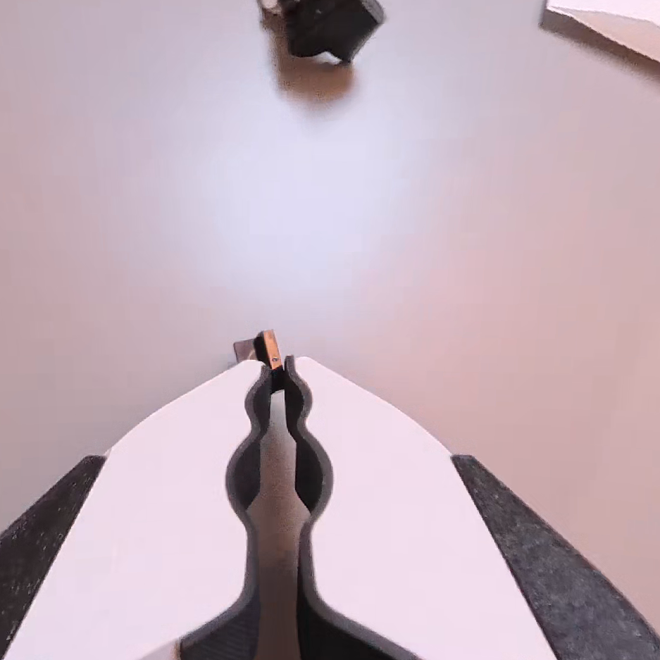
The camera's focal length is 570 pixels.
Which is closer to the camera if you compare the spot at x=512, y=296 and the spot at x=83, y=309? Answer: It looks like the spot at x=83, y=309 is nearer.
Looking at this photo, what's the depth of the spot at x=325, y=398? Answer: It's 111 millimetres away.
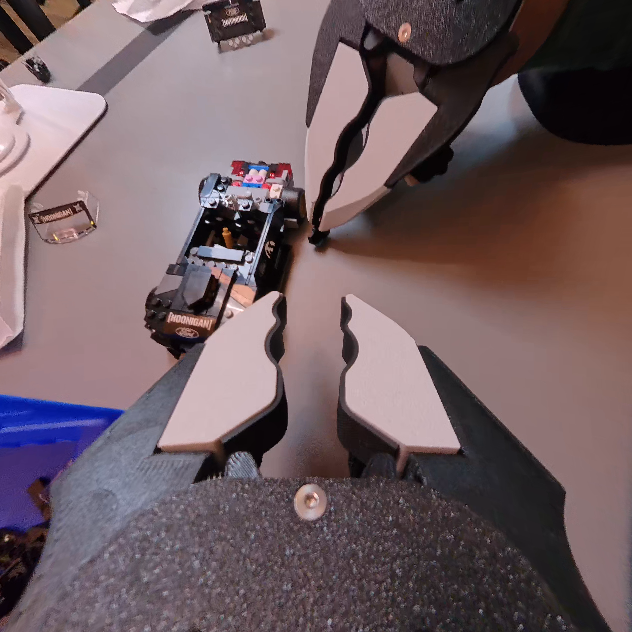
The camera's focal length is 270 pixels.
Which is closer to the camera if you compare the spot at x=344, y=234 and the spot at x=267, y=3? Answer: It looks like the spot at x=344, y=234 is nearer.
Looking at this photo, what's the depth of the spot at x=394, y=33? Answer: It's 126 millimetres away.
